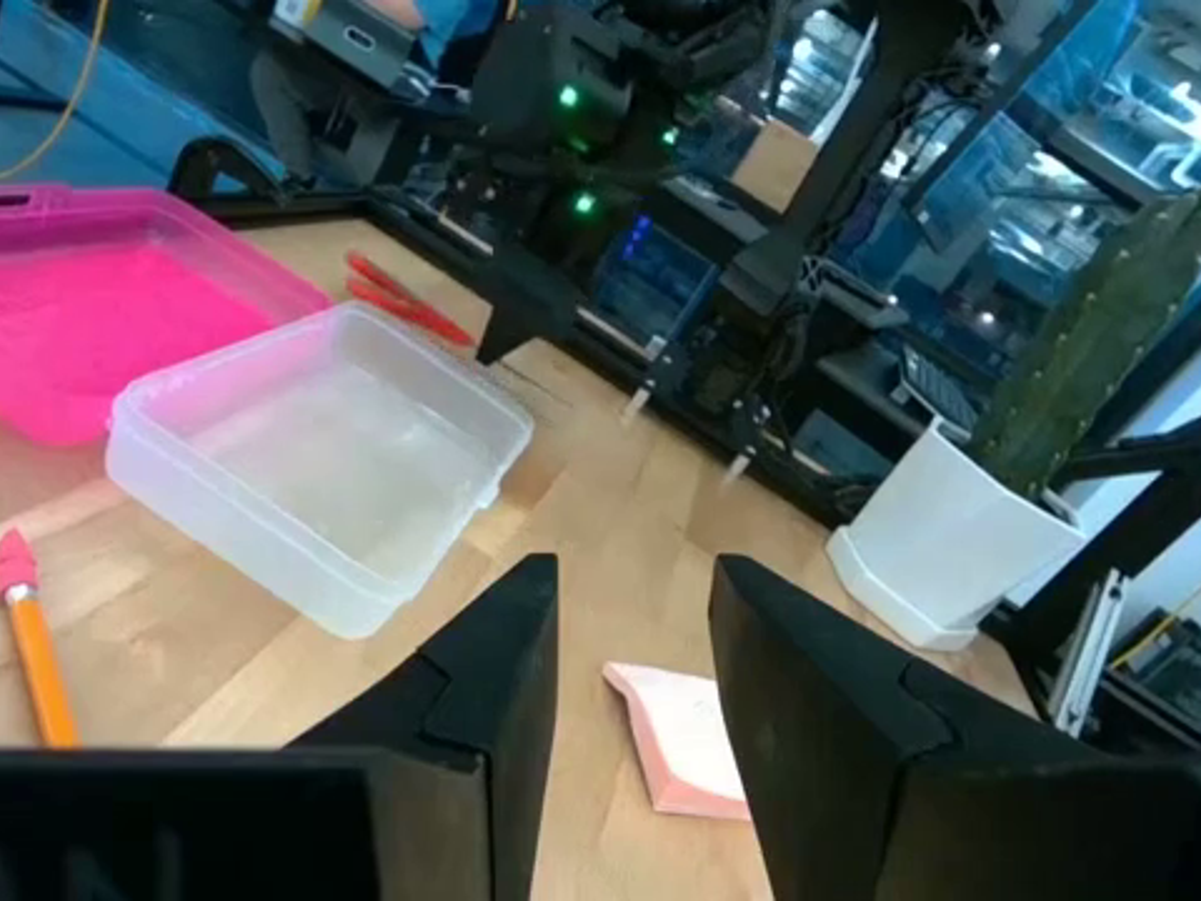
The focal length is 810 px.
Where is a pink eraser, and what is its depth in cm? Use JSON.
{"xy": [671, 699], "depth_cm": 38.0}
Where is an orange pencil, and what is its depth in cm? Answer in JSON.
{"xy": [11, 559], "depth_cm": 26.6}
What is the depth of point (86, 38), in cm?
351.6
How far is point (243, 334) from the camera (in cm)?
47.2
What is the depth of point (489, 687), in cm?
6.9
